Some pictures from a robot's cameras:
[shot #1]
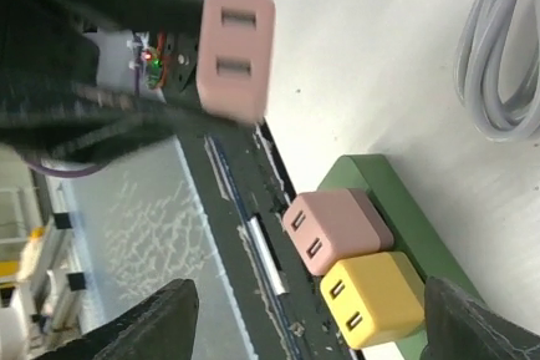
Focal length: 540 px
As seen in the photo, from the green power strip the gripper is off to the left.
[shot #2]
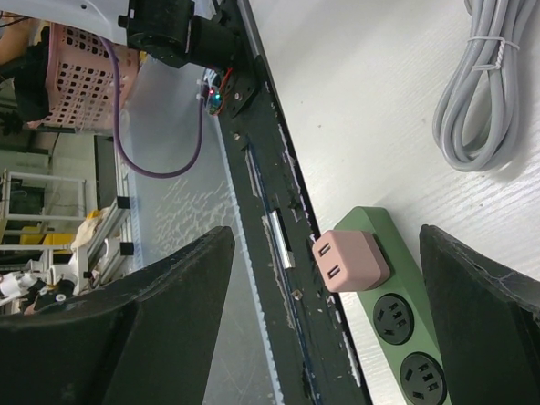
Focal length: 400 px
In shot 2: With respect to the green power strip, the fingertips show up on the left side of the frame.
